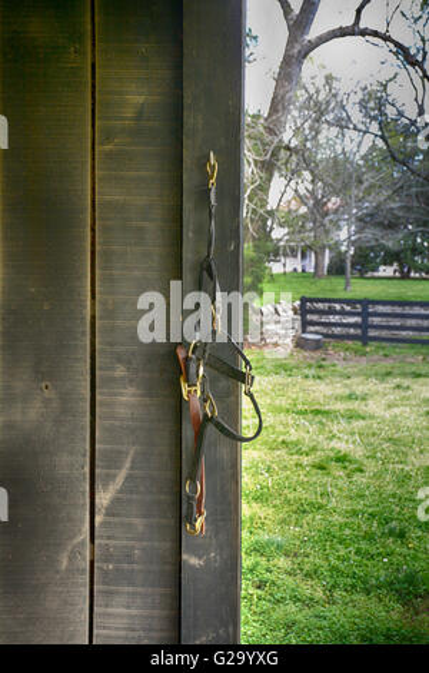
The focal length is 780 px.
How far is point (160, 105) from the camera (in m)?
1.84
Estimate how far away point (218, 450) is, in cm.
182.7
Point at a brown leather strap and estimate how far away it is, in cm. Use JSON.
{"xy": [196, 428], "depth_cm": 176.7}
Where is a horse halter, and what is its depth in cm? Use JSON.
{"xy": [202, 384], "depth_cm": 180.2}
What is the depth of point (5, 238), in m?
1.86
